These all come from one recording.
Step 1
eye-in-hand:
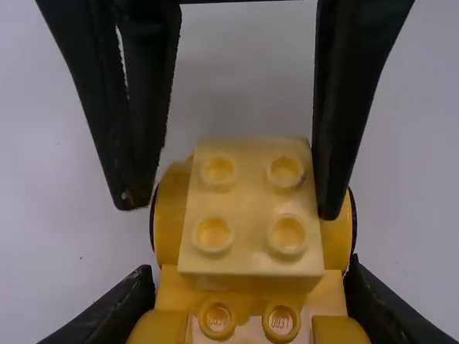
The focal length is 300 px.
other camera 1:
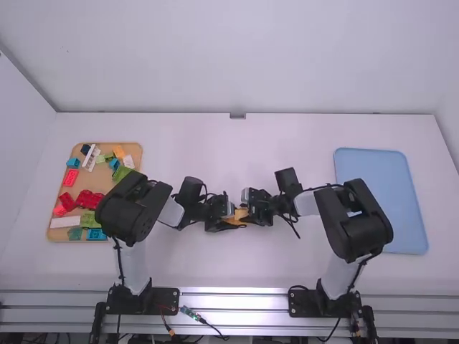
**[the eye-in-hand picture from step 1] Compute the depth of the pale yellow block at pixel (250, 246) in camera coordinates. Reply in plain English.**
About 6.8 centimeters.

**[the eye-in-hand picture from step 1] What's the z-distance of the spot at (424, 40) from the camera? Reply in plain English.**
Its depth is about 17.4 centimeters.

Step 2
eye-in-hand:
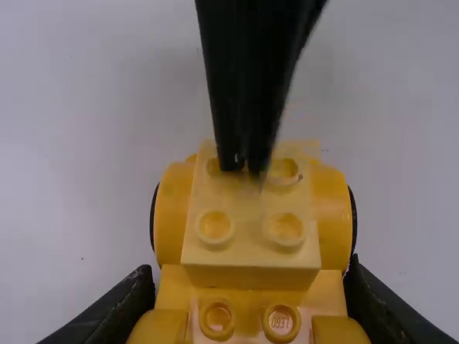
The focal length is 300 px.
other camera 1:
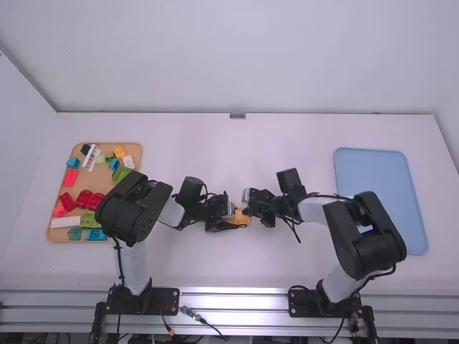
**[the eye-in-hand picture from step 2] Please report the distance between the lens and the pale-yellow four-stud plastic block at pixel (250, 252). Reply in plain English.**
Looks like 6.7 centimeters.

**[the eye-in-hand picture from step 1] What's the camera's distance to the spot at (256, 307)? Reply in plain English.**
Around 7.5 centimeters.

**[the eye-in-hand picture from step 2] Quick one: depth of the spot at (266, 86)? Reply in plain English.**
5.7 centimeters, roughly.

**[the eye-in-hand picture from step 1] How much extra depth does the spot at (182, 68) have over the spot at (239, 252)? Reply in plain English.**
Looks like 10.1 centimeters.

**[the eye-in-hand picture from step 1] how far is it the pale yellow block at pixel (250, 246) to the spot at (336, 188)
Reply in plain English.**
That's roughly 2.4 centimeters.

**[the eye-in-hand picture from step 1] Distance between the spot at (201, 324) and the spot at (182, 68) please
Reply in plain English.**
Around 13.6 centimeters, point to point.

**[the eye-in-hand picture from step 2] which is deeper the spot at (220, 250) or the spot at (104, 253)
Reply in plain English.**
That's the spot at (104, 253).

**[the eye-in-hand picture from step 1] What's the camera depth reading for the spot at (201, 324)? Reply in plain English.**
7.3 centimeters from the camera.

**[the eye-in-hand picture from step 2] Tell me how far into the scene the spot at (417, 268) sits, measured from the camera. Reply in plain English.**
About 10.1 centimeters from the camera.

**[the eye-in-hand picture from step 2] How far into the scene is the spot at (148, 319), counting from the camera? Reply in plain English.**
Depth: 7.3 centimeters.

